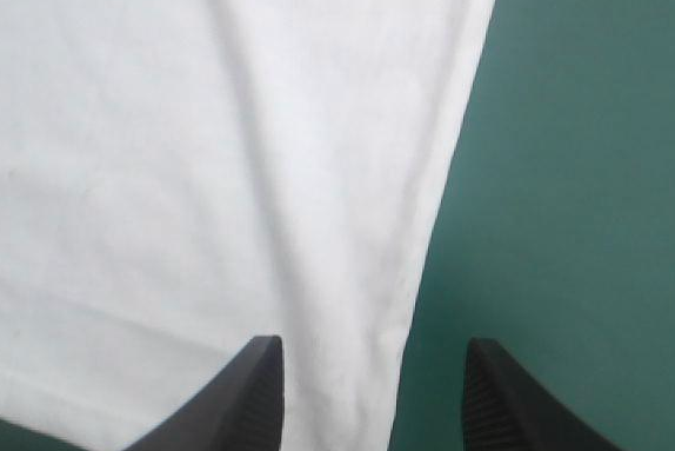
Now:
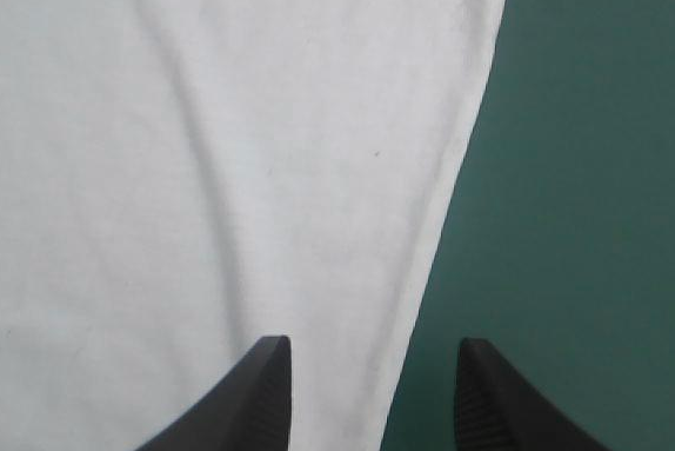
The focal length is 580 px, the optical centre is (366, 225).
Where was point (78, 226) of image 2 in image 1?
[72, 58]
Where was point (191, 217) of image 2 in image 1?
[195, 40]
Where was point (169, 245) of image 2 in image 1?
[175, 73]
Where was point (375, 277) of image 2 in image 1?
[409, 95]
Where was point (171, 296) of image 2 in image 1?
[182, 129]
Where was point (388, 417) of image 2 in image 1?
[429, 248]
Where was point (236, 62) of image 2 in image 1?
out of view
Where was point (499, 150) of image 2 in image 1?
out of view
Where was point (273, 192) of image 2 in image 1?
[286, 4]
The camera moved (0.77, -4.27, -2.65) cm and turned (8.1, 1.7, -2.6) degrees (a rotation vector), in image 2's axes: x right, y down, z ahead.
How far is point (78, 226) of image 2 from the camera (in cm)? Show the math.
Match in image 1: (72, 58)
Lens distortion: small
Without the rotation = (72, 58) rotated by (-8.1, -1.7, 2.6) degrees = (66, 129)
Parallax in y = 129 - 226 = -97 px
Pixels from centre = 129 - 225 = -96 px
Depth = (focal length * move down - pixels from centre * move ahead) / parallax = (580 * (-4.27) - (-96) * (-2.65)) / (-97) = (-2476.6 - 254.4) / (-97) = -2731 / (-97) = 28.2 cm
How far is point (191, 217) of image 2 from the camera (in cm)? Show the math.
Match in image 1: (195, 40)
Lens distortion: small
Without the rotation = (195, 40) rotated by (-8.1, -1.7, 2.6) degrees = (189, 118)
Parallax in y = 118 - 217 = -99 px
Pixels from centre = 118 - 225 = -107 px
Depth = (focal length * move down - pixels from centre * move ahead) / parallax = (580 * (-4.27) - (-107) * (-2.65)) / (-99) = (-2476.6 - 283.55) / (-99) = -2760.15 / (-99) = 27.9 cm
